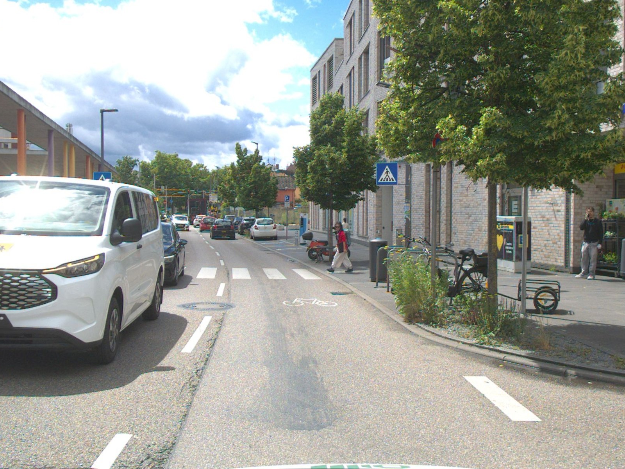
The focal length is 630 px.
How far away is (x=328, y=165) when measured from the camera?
882 inches

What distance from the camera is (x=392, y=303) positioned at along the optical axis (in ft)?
39.1

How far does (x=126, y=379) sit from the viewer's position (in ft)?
20.1

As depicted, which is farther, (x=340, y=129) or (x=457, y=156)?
(x=340, y=129)

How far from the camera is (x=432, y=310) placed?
959 centimetres

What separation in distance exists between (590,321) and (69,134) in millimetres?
34487

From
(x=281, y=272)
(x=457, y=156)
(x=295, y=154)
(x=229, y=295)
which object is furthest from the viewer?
(x=295, y=154)

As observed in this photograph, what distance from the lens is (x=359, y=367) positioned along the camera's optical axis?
6.77 metres

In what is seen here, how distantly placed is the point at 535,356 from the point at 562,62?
10.5 ft

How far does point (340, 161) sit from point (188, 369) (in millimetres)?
16325

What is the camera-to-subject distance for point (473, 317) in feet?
30.2

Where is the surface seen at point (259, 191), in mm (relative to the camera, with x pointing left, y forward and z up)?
(4023, 48439, 3122)

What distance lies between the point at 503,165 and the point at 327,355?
9.95 ft

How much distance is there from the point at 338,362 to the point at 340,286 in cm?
844

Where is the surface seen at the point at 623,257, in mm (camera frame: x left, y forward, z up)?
(-8181, 16399, -581)

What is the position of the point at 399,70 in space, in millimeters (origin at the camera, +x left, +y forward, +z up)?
(-1336, 9603, 2392)

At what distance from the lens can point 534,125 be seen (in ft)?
24.8

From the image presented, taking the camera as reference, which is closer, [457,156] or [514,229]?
[457,156]

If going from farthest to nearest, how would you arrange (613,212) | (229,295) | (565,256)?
(565,256) > (613,212) > (229,295)

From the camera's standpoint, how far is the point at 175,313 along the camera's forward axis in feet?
34.9

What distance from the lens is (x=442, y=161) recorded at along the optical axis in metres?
9.50

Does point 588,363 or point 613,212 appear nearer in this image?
point 588,363

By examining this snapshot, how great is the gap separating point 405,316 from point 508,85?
389 centimetres
